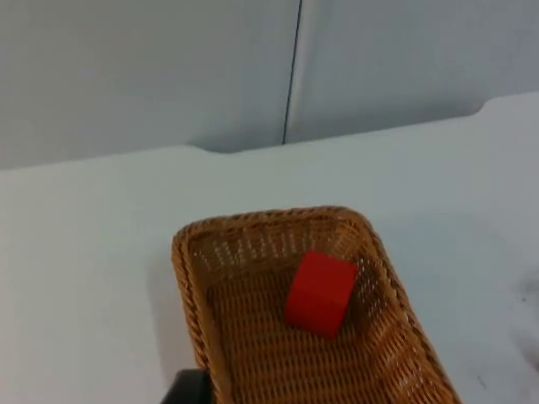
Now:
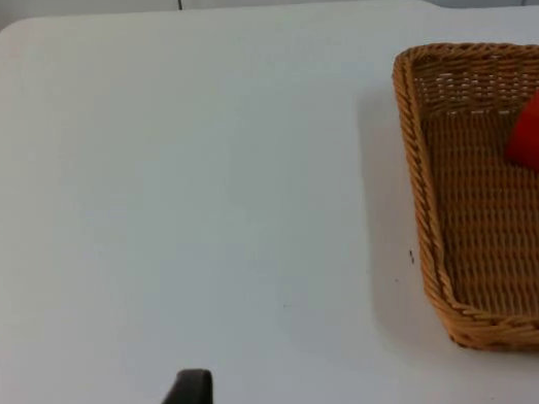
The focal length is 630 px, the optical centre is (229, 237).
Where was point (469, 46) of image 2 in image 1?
[239, 217]
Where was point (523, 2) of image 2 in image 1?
[284, 139]
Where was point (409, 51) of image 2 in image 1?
[184, 230]
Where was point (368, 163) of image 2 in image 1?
[162, 340]
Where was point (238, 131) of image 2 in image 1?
[24, 321]
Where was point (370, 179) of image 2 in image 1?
[166, 360]
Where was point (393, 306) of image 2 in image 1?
out of view
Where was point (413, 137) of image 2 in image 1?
[198, 331]
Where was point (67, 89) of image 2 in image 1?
out of view
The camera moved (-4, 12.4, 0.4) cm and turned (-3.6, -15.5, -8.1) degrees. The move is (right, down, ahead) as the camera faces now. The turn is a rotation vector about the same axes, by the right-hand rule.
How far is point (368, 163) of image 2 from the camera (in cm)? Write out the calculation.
In image 1: (162, 340)
Lens distortion: small
With the camera's turn undone = (162, 340) rotated by (3.6, 15.5, 8.1) degrees = (322, 302)
Shift in y = 302 − 163 = 139 px
Pixels from centre = 302 − 237 = 65 px
Depth = (focal length × move down − pixels from centre × move ahead) / shift = (630 × 12.4 − 65 × 0.4) / 139 = (7812 − 26) / 139 = 7786 / 139 = 56.0 cm
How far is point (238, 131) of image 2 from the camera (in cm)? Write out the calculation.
In image 1: (24, 321)
Lens distortion: small
With the camera's turn undone = (24, 321) rotated by (3.6, 15.5, 8.1) degrees = (195, 261)
Shift in y = 261 − 131 = 130 px
Pixels from centre = 261 − 237 = 24 px
Depth = (focal length × move down − pixels from centre × move ahead) / shift = (630 × 12.4 − 24 × 0.4) / 130 = (7812 − 9.6) / 130 = 7802.4 / 130 = 60.0 cm
